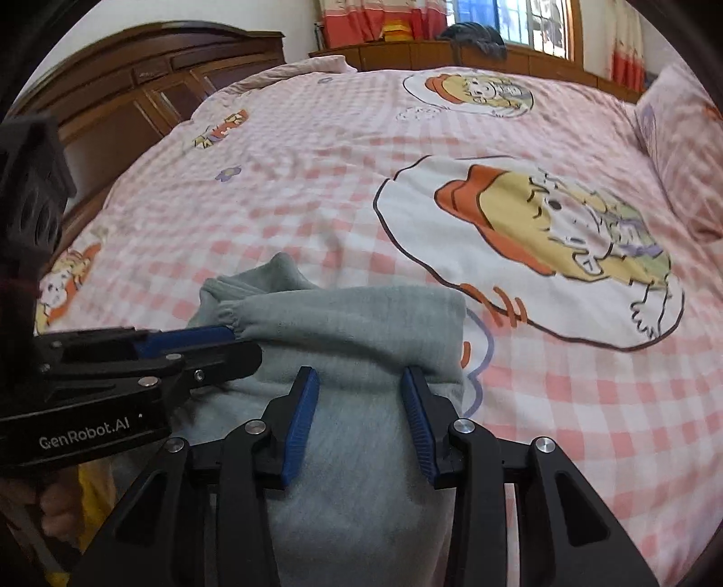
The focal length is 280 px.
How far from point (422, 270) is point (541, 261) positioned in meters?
0.094

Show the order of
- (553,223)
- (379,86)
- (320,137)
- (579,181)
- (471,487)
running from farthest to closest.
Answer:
(379,86), (320,137), (579,181), (553,223), (471,487)

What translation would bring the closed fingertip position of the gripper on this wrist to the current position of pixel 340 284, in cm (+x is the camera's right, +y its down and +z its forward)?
(-1.5, -4.9, 4.8)

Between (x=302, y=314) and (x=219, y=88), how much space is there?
1237mm

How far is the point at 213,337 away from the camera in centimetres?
13.7

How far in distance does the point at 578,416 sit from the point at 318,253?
19.9 centimetres

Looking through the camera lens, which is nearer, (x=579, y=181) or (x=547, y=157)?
(x=579, y=181)

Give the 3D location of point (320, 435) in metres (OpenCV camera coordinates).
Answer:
(-0.017, 0.054, 0.103)

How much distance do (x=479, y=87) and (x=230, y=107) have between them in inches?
31.19

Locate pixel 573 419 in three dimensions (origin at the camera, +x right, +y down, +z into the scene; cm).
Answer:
(10.5, 5.7, 9.9)

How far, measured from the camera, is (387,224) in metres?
0.219

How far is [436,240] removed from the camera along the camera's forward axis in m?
0.197

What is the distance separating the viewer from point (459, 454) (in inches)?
2.68

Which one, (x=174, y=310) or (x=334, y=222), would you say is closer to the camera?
(x=174, y=310)

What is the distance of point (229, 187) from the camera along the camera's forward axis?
342mm

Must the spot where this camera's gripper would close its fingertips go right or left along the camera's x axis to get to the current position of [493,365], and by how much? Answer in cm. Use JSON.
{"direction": "right", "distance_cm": 6.4}

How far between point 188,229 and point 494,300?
32.0 centimetres

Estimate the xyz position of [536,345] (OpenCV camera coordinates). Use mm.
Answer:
(95, 23, 129)

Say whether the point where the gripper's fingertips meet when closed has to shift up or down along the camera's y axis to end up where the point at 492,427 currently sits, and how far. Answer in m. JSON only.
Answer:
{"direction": "down", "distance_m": 0.018}

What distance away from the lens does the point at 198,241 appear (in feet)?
0.807

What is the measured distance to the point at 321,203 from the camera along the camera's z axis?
25.5cm

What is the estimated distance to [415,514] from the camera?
7.8cm

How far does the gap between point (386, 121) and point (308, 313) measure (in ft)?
1.549

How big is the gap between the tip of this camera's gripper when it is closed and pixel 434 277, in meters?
0.081

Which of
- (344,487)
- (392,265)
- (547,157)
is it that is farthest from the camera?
(547,157)

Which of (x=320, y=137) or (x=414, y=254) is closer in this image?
(x=414, y=254)

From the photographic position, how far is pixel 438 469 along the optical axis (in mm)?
63
